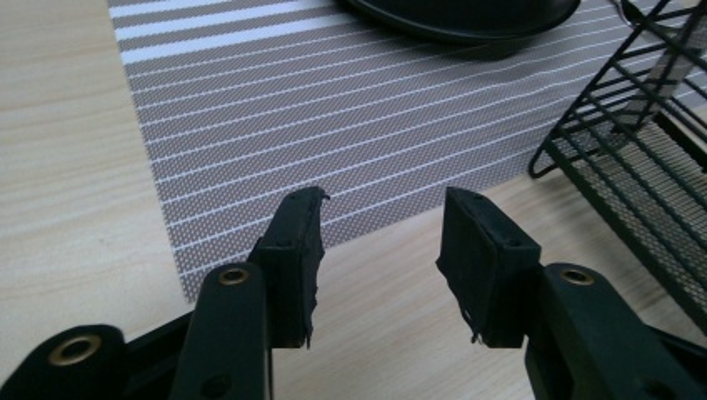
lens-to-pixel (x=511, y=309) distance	7.7 centimetres
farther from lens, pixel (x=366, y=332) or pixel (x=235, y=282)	pixel (x=366, y=332)
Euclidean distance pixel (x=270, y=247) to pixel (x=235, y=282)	1.0 centimetres
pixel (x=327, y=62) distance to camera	23.2 centimetres
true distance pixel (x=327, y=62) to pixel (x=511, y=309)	19.7 centimetres
